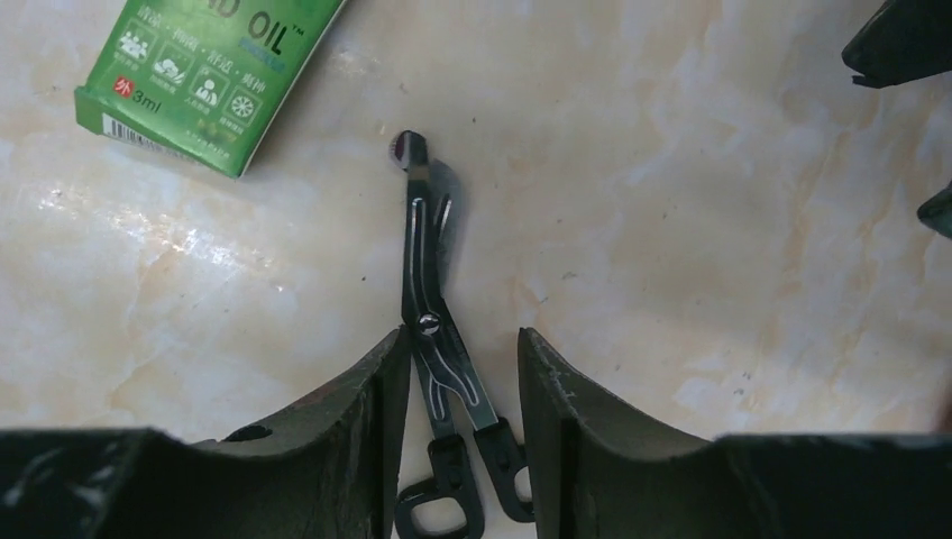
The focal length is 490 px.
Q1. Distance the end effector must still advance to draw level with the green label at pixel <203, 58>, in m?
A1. 0.021 meters

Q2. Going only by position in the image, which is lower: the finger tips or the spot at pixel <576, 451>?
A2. the spot at pixel <576, 451>

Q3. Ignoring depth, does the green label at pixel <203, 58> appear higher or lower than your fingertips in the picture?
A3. higher

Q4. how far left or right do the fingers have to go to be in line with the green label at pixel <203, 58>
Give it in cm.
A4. 5.4 centimeters to the left

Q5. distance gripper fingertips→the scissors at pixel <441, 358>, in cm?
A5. 1.0 centimeters

